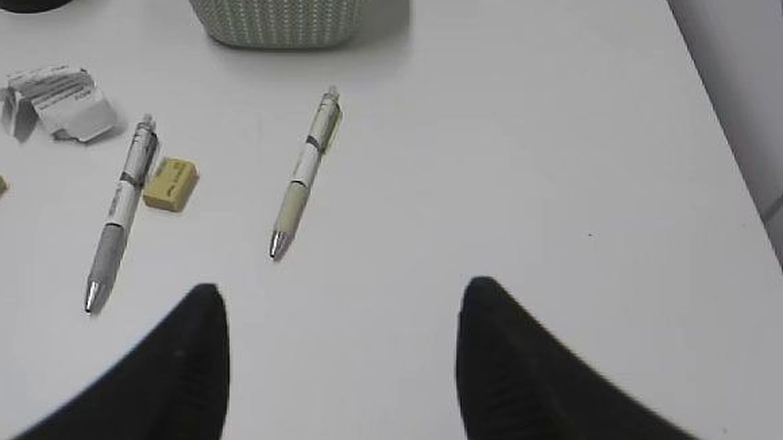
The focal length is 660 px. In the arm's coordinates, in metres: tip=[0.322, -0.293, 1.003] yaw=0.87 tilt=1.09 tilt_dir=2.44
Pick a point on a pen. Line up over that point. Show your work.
Pen: pixel (308, 174)
Where the gripper would land: below the picture
Gap right in the picture ≈ -0.017 m
Gap up in the picture ≈ 0.214 m
Picture right, in the arm's axes = (cos(yaw), sin(yaw)) = (cos(0.87), sin(0.87)) = (0.645, 0.764)
Picture up, in the arm's axes = (-sin(yaw), cos(yaw)) = (-0.764, 0.645)
Move = gap right · picture right + gap up · picture up = -0.017 · (0.645, 0.764) + 0.214 · (-0.764, 0.645) = (-0.174, 0.125) m
Goal = tip + move = (0.322, -0.293) + (-0.174, 0.125) = (0.148, -0.168) m
Distance to move = √((-0.174)² + 0.125²) = 0.214 m
Lined up before the move (within 0.02 m)? 0.214 ≥ 0.02, so no
